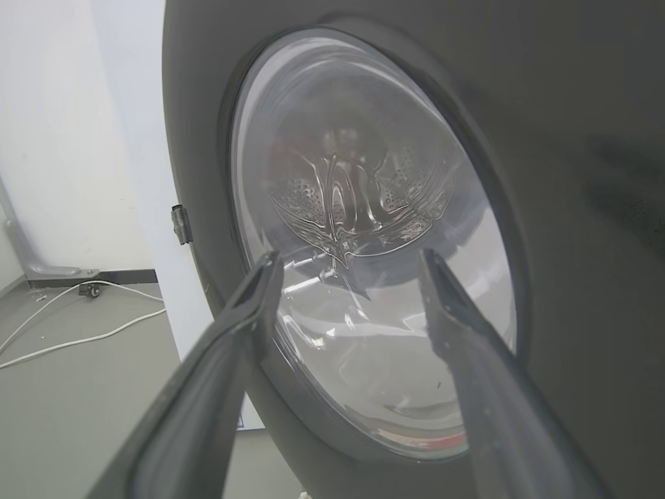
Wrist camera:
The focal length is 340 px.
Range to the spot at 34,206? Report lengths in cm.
101.6 cm
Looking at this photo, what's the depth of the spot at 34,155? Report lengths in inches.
37.2 in
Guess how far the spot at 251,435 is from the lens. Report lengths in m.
0.649 m
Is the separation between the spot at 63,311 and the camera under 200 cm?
yes
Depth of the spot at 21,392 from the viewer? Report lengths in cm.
77.3 cm
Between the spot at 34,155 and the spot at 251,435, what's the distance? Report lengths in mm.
945 mm
